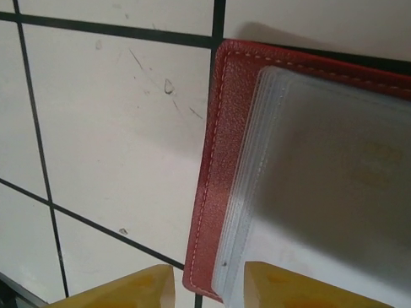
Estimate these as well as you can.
am i left of the credit cards at <371, 171>
Write 1 for yes and 0 for no. -> 1
Along the approach axis only, how far from the fingertips to the credit cards at <371, 171>? -> 0.3 inches
